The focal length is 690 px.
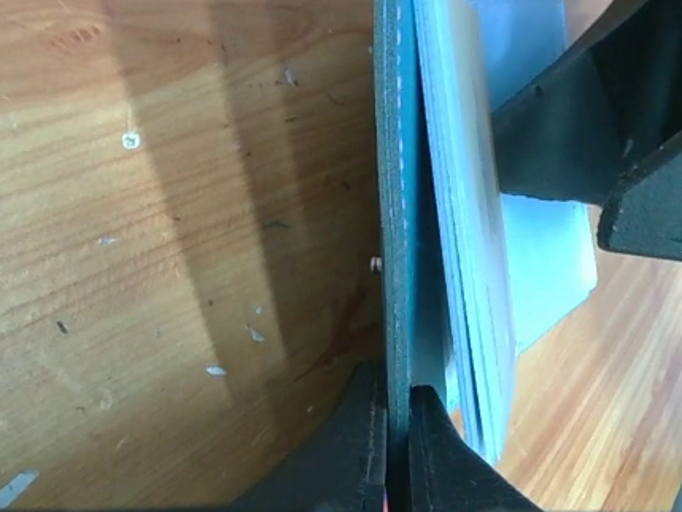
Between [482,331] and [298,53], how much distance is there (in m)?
0.067

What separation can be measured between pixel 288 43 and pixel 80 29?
44mm

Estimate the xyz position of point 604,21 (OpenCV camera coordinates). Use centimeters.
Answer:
(7.4, -6.5, 19.0)

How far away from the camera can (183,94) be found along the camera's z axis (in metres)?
0.120

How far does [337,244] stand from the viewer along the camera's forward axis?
0.148 m

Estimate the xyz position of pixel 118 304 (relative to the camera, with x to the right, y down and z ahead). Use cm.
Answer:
(-3.4, 0.8, 10.8)

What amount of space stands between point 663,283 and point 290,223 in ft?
0.920

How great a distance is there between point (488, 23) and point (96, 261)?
0.379 feet

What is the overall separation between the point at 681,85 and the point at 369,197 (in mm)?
106

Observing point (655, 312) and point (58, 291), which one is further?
point (655, 312)

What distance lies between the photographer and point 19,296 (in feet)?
0.316

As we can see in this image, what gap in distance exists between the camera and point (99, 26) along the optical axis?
0.109m

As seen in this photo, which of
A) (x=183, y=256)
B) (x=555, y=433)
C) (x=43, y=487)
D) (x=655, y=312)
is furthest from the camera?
(x=655, y=312)

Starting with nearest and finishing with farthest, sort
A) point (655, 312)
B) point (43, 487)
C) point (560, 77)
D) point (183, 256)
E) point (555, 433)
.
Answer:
point (43, 487)
point (183, 256)
point (560, 77)
point (555, 433)
point (655, 312)

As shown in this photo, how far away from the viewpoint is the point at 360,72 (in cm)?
15.7

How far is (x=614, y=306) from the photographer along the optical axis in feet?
0.930

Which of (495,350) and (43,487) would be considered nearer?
(43,487)

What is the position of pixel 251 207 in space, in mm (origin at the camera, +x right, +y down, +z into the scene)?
(-16, -9, 129)

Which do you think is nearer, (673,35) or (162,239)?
(162,239)

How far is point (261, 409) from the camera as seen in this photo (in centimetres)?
12.8

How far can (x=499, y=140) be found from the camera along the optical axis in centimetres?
17.5

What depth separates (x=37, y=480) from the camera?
0.096 metres

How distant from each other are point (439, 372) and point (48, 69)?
78 millimetres
